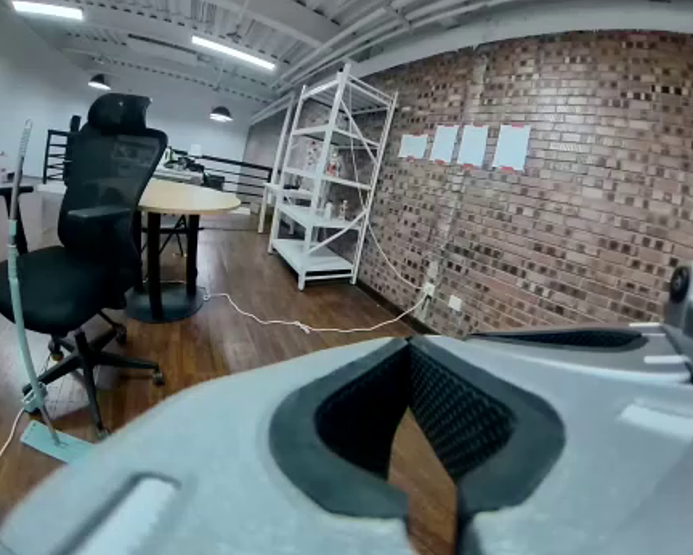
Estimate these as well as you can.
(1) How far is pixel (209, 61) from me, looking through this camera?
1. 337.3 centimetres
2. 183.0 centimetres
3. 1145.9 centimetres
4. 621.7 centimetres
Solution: 1
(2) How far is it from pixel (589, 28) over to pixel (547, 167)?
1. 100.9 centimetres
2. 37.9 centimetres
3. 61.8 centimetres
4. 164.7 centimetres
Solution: 1
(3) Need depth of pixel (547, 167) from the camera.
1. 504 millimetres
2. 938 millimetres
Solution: 2
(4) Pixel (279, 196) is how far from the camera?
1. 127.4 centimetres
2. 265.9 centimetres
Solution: 2
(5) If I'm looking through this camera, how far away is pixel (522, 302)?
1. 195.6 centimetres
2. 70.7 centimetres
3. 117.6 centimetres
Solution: 3
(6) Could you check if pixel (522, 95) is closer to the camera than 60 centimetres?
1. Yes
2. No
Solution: 2
